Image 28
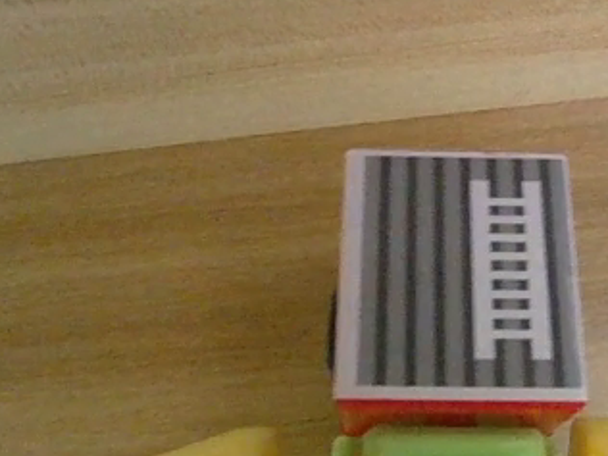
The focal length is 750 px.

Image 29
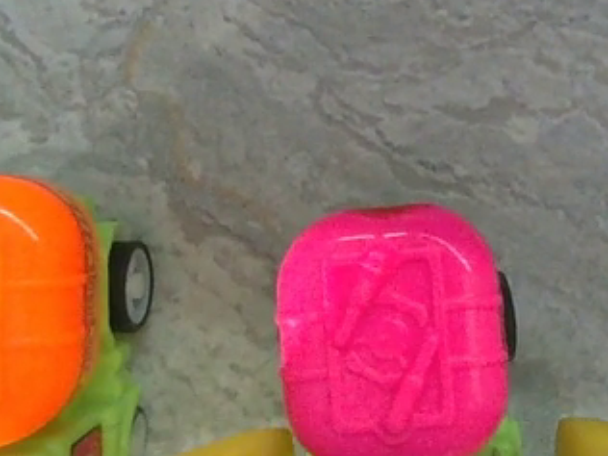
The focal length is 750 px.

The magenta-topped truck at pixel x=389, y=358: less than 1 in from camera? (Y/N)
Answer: N.
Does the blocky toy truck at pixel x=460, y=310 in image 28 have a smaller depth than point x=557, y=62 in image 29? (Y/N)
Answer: Y.
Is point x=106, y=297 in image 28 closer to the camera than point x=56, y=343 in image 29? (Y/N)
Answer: N.
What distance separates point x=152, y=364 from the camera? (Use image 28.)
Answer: Approximately 4.6 in.
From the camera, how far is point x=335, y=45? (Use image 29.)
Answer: Approximately 4.5 in.
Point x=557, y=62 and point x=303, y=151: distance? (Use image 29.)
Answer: Approximately 1.6 in.
